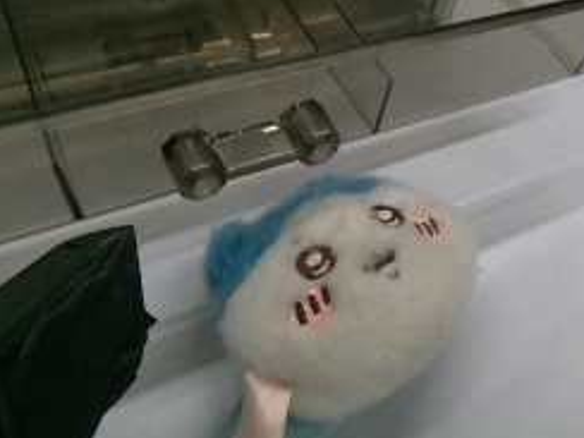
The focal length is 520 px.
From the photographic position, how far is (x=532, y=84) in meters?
0.147

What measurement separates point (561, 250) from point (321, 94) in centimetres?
9.3

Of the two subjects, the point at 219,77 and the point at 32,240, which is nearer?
the point at 219,77

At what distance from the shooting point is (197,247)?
0.481 feet

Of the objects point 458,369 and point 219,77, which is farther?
point 458,369

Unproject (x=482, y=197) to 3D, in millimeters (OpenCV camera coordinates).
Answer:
(61, -7, 162)

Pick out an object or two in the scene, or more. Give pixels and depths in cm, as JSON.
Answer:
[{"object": "plush toy", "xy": [348, 300], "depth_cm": 10.3}]

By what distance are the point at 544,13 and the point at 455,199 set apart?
60 mm

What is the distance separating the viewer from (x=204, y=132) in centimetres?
10.5

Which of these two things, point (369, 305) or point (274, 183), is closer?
point (369, 305)

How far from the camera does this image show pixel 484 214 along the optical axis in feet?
0.519

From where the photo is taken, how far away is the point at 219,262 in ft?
0.395

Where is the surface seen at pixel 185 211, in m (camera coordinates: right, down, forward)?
(-0.030, -0.002, 0.154)

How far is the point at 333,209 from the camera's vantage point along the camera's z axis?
0.380ft

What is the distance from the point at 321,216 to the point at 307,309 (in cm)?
2.2

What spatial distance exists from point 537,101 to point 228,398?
6.16 inches

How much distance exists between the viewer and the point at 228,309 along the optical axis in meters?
0.111

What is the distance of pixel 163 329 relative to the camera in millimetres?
132
